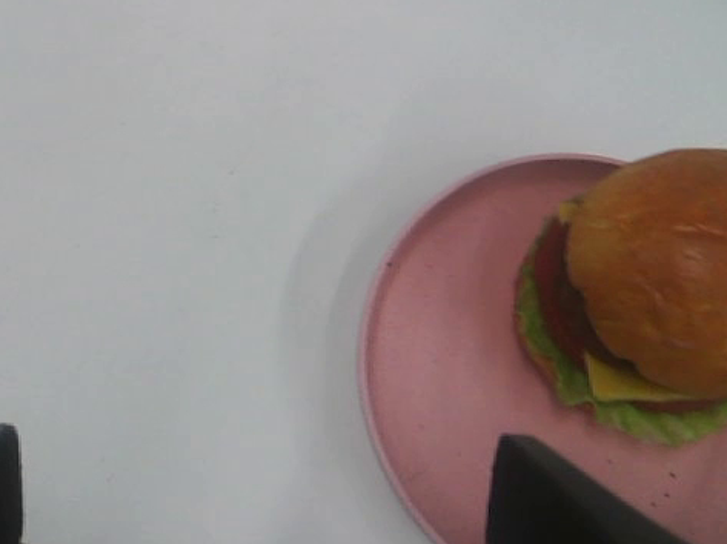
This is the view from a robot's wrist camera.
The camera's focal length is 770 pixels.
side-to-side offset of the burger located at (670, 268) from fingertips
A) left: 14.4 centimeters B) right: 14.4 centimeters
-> B
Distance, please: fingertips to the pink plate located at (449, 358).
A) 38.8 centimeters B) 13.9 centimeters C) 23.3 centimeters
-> C
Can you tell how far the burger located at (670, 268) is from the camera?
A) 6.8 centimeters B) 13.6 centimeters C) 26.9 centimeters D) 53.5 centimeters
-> C
